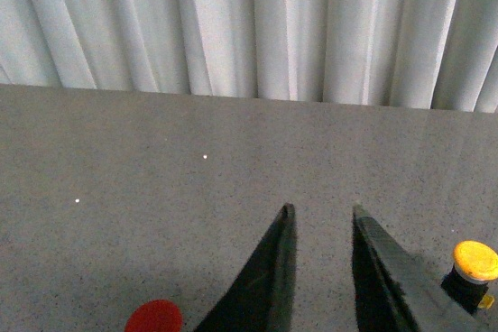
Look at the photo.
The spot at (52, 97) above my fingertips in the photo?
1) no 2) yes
2)
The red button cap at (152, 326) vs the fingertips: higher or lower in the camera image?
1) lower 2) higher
1)
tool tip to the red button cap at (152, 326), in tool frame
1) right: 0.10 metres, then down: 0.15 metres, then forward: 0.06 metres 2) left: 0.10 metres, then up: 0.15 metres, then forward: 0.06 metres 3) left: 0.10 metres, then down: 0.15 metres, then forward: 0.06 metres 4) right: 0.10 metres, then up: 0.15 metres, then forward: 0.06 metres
3)
